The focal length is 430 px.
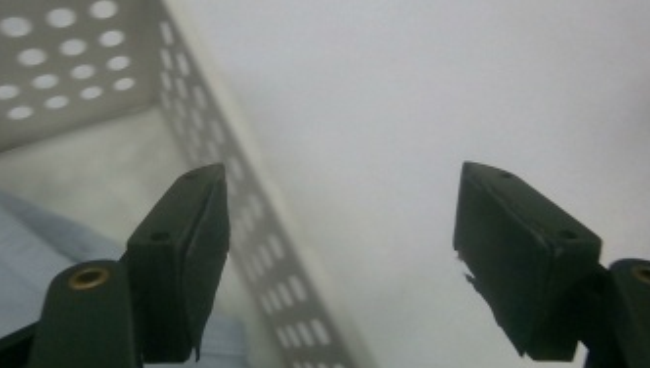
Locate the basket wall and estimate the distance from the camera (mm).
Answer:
(63,71), 165 mm

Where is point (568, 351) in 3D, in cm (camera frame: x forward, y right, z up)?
(7.6, 4.2, -2.9)

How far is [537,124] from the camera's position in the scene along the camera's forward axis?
0.296 m

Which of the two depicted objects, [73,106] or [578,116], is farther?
[578,116]

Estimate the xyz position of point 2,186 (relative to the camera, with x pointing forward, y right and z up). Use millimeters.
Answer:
(180, -143, -1)

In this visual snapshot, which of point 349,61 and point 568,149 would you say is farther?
point 568,149

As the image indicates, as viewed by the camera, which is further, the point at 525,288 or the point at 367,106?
the point at 367,106

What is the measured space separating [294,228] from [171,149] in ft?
0.356

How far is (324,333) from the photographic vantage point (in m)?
0.134

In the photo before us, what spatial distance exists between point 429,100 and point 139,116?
0.573ft

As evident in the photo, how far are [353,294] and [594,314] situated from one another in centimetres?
15.2

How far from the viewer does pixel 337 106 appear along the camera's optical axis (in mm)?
252

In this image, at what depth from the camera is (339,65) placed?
26.3 cm

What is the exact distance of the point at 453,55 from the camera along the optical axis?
29.5cm

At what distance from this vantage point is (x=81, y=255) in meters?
0.176

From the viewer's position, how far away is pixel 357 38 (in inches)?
10.80

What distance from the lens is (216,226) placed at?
3.45 inches

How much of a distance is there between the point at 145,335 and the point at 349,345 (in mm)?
69
